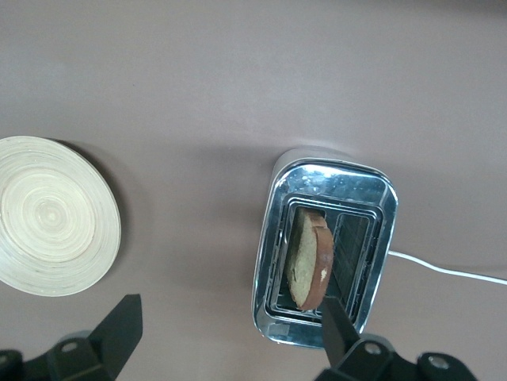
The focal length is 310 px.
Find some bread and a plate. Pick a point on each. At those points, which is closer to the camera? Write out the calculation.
Bread: at (309, 263), depth ~ 34.0 cm
Plate: at (60, 230), depth ~ 58.6 cm
Comparison: 34.0 < 58.6
Closer to the camera: bread
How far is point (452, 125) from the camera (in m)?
0.504
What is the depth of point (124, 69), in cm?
52.2
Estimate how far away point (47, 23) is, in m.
0.514
